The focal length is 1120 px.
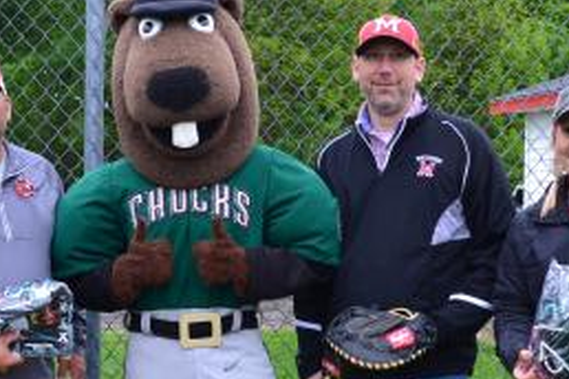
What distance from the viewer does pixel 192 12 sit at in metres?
3.33

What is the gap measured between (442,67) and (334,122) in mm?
1911

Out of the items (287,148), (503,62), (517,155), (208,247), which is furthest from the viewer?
(517,155)

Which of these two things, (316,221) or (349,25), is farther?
(349,25)

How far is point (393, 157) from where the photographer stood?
3.43 meters

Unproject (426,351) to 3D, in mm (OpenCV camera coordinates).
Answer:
(406, 468, 3286)

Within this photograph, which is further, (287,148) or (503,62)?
(503,62)

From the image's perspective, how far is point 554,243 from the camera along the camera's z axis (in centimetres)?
317

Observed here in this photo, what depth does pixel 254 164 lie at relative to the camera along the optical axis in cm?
338

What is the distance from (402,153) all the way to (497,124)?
882 centimetres

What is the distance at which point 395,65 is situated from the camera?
344 cm

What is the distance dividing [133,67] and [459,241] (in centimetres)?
110

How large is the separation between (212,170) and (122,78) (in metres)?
0.41

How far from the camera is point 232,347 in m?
3.26

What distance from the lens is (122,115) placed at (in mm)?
3407

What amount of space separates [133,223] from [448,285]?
953mm

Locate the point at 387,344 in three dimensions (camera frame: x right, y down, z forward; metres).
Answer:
(0.29, 0.44, 3.21)

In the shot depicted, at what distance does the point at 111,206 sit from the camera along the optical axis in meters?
3.30

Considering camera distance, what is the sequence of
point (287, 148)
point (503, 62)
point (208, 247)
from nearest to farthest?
point (208, 247) < point (287, 148) < point (503, 62)

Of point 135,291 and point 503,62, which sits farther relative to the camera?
point 503,62

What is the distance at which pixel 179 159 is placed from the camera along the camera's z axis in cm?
330

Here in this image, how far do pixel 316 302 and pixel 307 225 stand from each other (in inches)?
12.4

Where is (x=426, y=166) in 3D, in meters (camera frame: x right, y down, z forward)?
(0.41, -0.07, 3.38)
